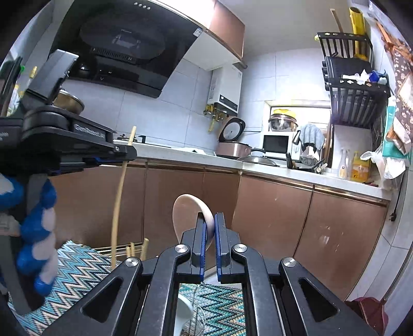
Input: what's the real distance the white ceramic spoon seen at column 187, row 214 to the rice cooker seen at column 232, row 146
(a) 126.7 cm
(b) 182.6 cm
(c) 263.3 cm
Output: (a) 126.7 cm
Input: How far is the surface at column 213, row 311 away from the white counter seen at column 283, row 173?
(a) 41.3 cm
(b) 71.7 cm
Output: (b) 71.7 cm
Input: how far away is the surface at column 150, row 174 from the surface at column 288, row 246
(a) 144.5 cm
(b) 40.8 cm
(c) 76.8 cm
(d) 271.9 cm
Output: (c) 76.8 cm
Input: Straight-line distance, the surface at column 286, row 92 to the surface at column 313, row 192?
(a) 112.8 cm
(b) 52.5 cm
Output: (a) 112.8 cm
Input: In this picture, how far from the camera is the rice cooker seen at column 232, row 146?
(a) 135.7 cm
(b) 52.5 cm
(c) 84.4 cm
Output: (a) 135.7 cm
Input: Quick one: depth of the white counter seen at column 283, row 173?
(a) 77.9 cm
(b) 157.5 cm
(c) 318.3 cm
Output: (a) 77.9 cm
Input: Work out how far the white ceramic spoon seen at column 187, row 214 is from the camera's viewpoint.
(a) 14.2 cm
(b) 4.5 cm
(c) 8.0 cm
Output: (a) 14.2 cm
